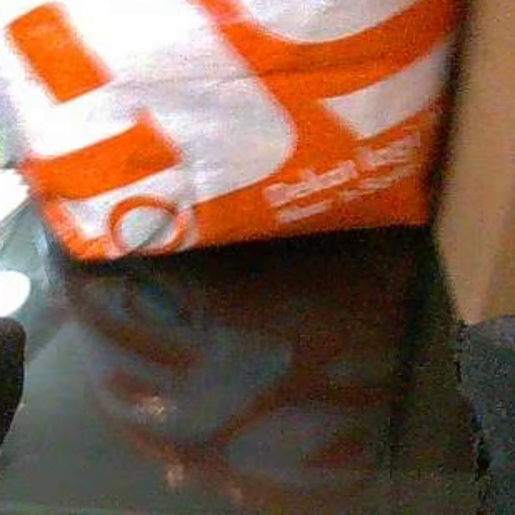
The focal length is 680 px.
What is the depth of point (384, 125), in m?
0.405
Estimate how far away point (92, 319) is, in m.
0.458
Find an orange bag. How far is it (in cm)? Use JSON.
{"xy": [225, 49], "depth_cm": 37.9}
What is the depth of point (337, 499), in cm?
33.8
